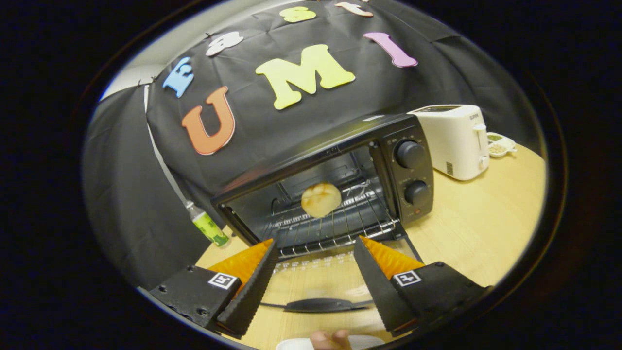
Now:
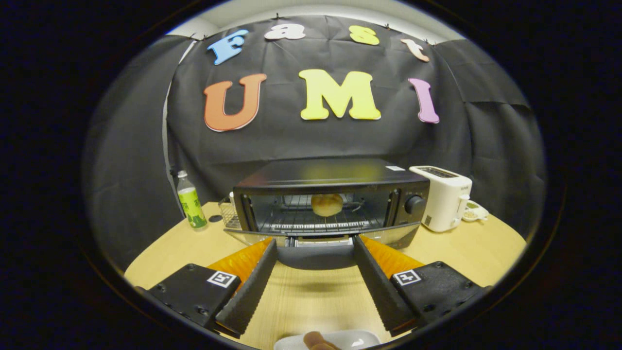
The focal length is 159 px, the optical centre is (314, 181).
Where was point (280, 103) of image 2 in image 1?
[251, 104]
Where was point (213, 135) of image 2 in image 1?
[208, 159]
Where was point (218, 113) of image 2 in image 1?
[203, 138]
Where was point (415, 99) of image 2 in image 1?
[381, 50]
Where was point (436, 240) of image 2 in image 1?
[468, 192]
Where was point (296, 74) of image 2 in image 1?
[253, 73]
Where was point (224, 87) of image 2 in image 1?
[196, 113]
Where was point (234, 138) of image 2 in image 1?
[228, 154]
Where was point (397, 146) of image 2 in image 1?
[387, 98]
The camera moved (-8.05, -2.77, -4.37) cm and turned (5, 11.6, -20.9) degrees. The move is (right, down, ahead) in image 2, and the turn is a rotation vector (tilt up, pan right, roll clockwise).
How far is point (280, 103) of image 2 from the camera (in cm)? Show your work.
Match in image 1: (251, 104)
Lens distortion: too large to triangulate
Estimated depth ≈ 53.1 cm
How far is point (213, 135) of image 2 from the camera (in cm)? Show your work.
Match in image 1: (208, 159)
Lens distortion: too large to triangulate
Estimated depth ≈ 52.7 cm
